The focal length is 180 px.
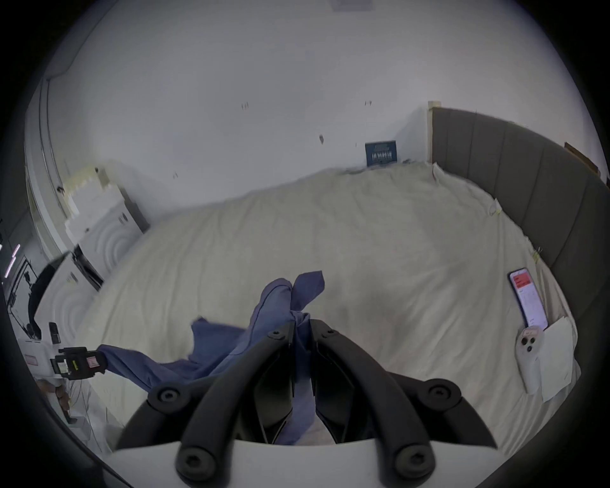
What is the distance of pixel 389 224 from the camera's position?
0.457m

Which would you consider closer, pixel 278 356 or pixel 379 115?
pixel 278 356

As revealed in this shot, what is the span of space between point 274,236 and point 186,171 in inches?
35.81

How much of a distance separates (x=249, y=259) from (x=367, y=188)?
0.498m

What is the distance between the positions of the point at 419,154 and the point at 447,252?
0.788 metres

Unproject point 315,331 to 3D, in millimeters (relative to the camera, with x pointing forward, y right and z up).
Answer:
(88, 5, -46)

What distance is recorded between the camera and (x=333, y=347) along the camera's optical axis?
0.073 m

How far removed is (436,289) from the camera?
0.942 feet

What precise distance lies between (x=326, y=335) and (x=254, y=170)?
3.410 ft

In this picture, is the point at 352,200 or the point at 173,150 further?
the point at 173,150

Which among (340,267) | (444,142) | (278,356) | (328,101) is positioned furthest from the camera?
(328,101)

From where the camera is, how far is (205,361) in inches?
10.82

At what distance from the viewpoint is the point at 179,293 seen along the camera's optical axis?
1.514 ft

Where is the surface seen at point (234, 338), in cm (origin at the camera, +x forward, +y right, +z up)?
(31.2, -14.2, -18.7)

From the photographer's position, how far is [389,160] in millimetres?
869

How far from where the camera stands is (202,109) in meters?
0.708

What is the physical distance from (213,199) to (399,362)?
4.113 ft

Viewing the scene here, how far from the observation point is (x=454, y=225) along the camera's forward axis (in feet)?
1.244

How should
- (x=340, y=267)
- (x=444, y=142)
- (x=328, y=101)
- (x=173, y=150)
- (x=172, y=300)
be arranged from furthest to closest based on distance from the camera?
1. (x=173, y=150)
2. (x=328, y=101)
3. (x=444, y=142)
4. (x=172, y=300)
5. (x=340, y=267)

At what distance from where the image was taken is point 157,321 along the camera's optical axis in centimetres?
39.0

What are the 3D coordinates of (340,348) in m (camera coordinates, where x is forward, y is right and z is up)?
(0.072, 0.016, -0.047)

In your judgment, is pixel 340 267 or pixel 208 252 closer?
pixel 340 267

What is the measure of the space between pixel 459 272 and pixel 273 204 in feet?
2.248
